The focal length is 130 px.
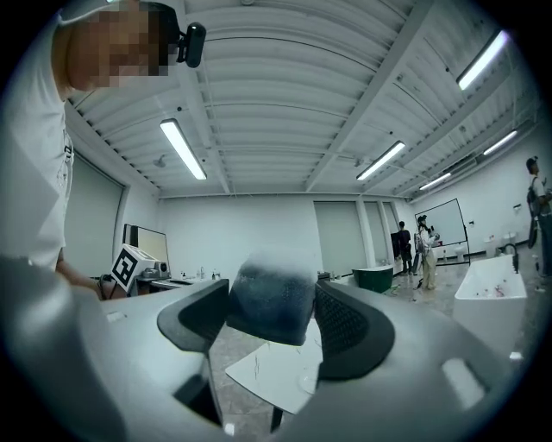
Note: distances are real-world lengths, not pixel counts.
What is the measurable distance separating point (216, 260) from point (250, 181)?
206.4 cm

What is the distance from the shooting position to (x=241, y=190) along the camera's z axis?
3176 mm

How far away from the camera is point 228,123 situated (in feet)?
5.05

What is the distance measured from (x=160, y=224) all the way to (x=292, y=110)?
12.828ft

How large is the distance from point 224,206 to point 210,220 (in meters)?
0.51

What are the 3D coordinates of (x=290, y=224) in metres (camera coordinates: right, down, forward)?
(0.403, 0.147, 3.281)

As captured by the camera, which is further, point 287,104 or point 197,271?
point 197,271

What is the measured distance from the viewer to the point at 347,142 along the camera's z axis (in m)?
1.70

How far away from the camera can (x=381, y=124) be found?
4.897 ft

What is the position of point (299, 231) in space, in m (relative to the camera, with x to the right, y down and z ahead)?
(0.643, 0.344, 3.256)

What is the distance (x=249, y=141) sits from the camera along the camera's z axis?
1915mm

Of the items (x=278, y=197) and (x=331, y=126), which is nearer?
(x=331, y=126)

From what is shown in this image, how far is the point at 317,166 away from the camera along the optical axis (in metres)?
2.60

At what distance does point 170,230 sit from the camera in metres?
2.89

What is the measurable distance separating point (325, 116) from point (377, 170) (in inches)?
93.42

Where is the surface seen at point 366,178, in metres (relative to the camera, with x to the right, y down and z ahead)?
(2.662, -1.148, 3.212)

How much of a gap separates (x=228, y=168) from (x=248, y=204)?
1050 mm

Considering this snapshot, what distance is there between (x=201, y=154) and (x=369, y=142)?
309.9 cm

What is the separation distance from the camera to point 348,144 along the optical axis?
6.644 feet

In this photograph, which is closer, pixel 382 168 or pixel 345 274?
pixel 382 168

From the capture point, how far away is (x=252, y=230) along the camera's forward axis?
3.13 m

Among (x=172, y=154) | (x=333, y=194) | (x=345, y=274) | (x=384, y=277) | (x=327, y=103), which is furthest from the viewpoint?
(x=333, y=194)

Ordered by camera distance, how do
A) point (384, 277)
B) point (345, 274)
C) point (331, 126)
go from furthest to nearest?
point (345, 274), point (384, 277), point (331, 126)
